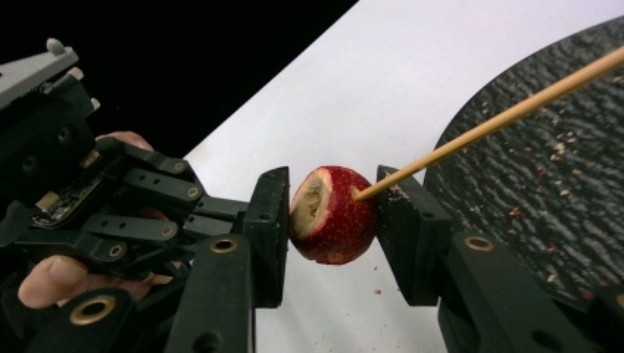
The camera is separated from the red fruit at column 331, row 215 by 0.09 m.
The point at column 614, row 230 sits 0.13 m from the camera.
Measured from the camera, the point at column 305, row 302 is 0.20 m away.
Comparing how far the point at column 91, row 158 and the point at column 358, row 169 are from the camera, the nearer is the point at column 91, row 158.
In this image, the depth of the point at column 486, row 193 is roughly 0.17 m.
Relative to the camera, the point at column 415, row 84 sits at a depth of 0.27 m.
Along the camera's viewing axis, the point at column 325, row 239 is 0.09 m out.
